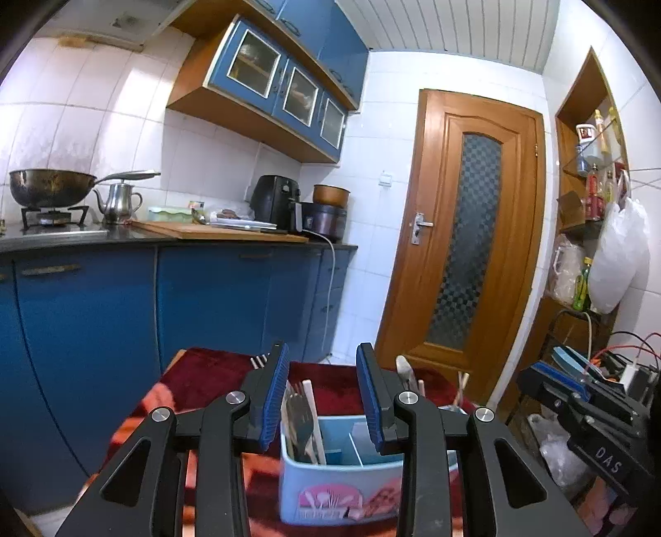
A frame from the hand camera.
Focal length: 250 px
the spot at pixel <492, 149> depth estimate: 109.5cm
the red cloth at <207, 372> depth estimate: 37.7cm
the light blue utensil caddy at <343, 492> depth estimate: 15.3cm
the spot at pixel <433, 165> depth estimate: 123.5cm
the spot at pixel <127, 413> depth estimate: 47.5cm
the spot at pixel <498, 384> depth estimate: 122.6cm
